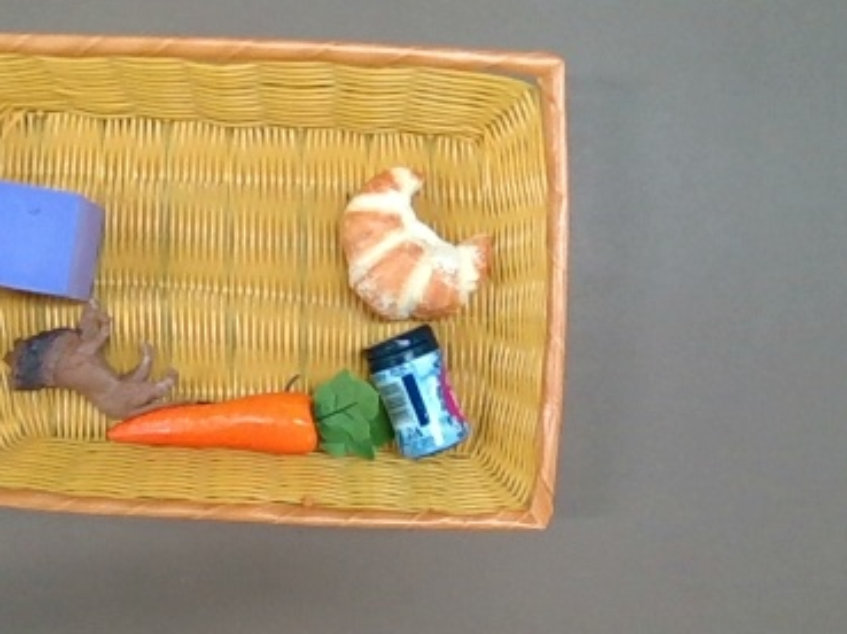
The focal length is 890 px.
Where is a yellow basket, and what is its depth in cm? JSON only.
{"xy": [221, 155], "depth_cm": 58.6}
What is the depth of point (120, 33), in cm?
58.3
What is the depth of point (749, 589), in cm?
62.3
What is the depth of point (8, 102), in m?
0.567
